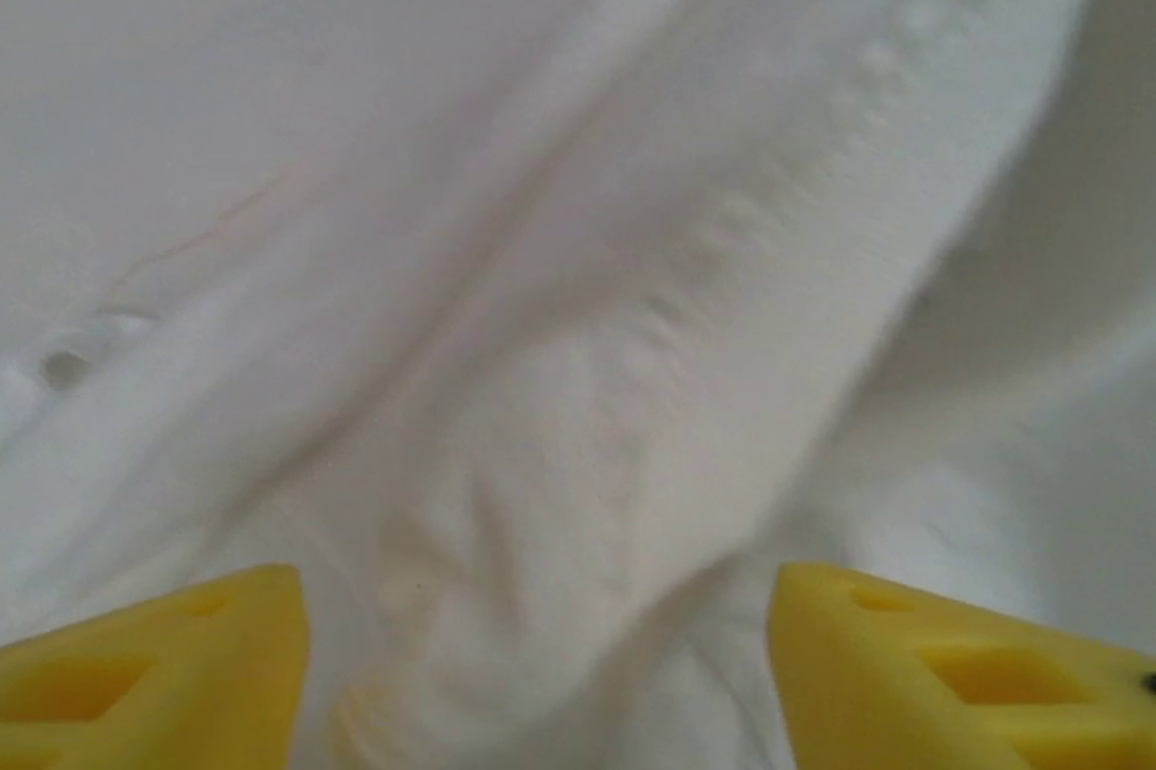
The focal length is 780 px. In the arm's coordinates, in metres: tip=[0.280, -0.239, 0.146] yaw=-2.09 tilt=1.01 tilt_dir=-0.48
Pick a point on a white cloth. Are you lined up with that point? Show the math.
White cloth: at (534, 366)
Spot straight below the gripper: (568, 705)
Error right in the picture ≈ -0.007 m
Error up in the picture ≈ 0.093 m
Picture right, in the arm's axes = (cos(yaw), sin(yaw)) = (cos(-2.09), sin(-2.09)) = (-0.496, -0.868)
Picture up, in the arm's axes = (-sin(yaw), cos(yaw)) = (0.868, -0.496)
Move = error right · picture right + error up · picture up = -0.007 · (-0.496, -0.868) + 0.093 · (0.868, -0.496) = (0.084, -0.040) m
Target = tip + move = (0.280, -0.239) + (0.084, -0.040) = (0.364, -0.279) m
Distance to move = √(0.084² + (-0.040)²) = 0.093 m
Lined up (within 0.02 m)? 0.093 ≥ 0.02, so no
